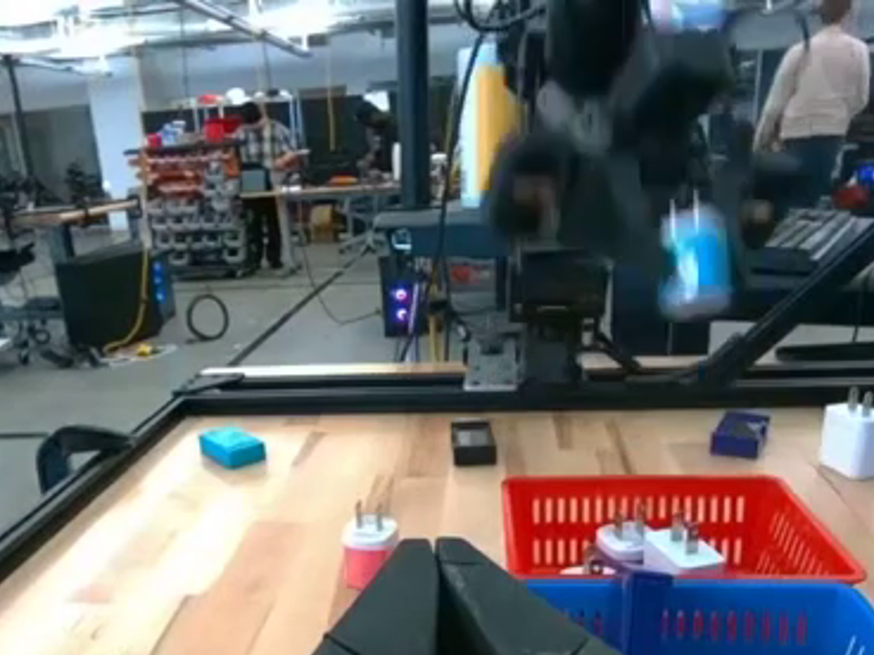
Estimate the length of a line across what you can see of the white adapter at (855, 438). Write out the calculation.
Actual size: about 5.2 cm
Edges: (850, 478), (860, 405)
Apparent size = sqrt((860 - 850)^2 + (478 - 405)^2) = 74 px
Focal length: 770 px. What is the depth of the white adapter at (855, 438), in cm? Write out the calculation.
Depth = focal length * actual size / apparent size = 770 * 5.2 / 74 = 54.1 cm
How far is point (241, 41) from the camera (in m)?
4.558
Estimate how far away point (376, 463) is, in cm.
63.2
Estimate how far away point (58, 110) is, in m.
4.569
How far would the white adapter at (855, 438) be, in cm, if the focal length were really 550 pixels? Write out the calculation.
Depth = focal length * actual size / apparent size = 550 * 5.2 / 74 = 38.6 cm
